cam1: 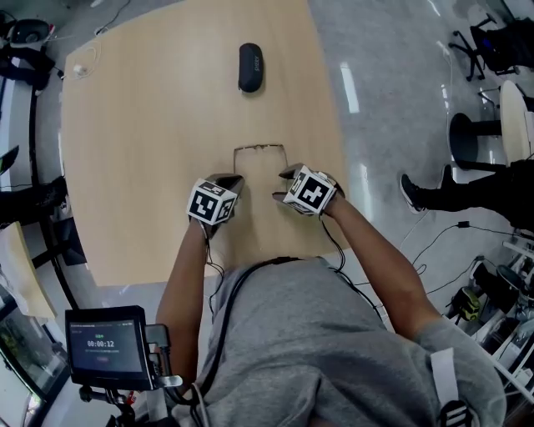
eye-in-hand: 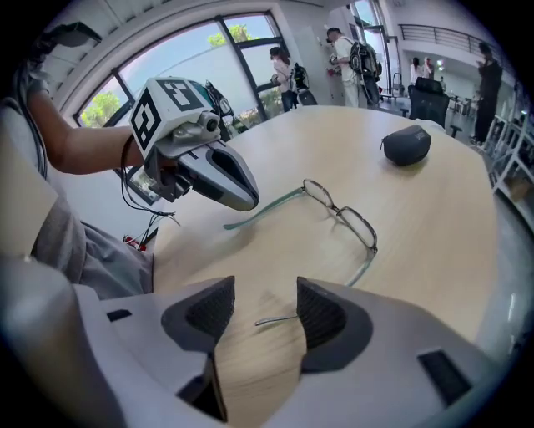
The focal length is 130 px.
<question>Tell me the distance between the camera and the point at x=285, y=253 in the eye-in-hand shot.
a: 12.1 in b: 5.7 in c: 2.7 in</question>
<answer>b</answer>
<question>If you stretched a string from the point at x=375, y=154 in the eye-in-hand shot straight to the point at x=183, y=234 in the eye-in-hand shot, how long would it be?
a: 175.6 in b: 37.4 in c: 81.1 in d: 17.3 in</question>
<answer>d</answer>
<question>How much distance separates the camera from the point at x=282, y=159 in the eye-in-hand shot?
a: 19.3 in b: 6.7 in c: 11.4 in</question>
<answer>c</answer>
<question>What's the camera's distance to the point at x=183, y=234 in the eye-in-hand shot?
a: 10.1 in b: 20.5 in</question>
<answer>a</answer>
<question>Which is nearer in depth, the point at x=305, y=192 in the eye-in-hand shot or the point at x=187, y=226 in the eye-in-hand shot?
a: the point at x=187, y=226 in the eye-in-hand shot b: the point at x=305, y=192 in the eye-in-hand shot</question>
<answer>b</answer>
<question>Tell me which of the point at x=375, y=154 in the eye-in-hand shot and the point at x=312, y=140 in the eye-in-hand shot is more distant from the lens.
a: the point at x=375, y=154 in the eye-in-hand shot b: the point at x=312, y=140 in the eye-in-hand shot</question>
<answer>b</answer>
